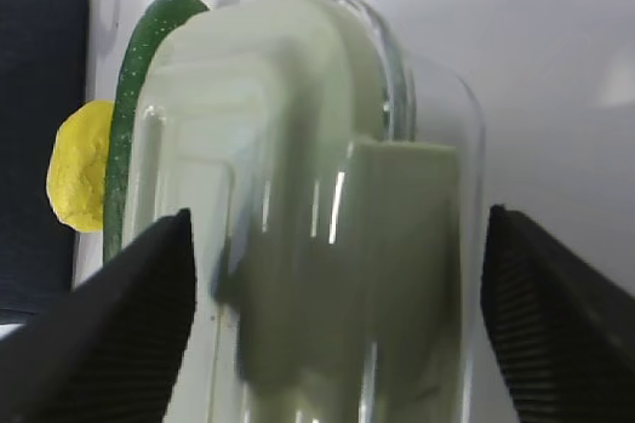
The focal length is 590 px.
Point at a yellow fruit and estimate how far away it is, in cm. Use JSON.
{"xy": [79, 158], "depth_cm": 28.9}
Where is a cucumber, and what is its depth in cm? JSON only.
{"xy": [171, 10], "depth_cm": 24.3}
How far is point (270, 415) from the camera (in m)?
0.106
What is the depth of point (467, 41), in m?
0.159
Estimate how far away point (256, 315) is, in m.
0.110
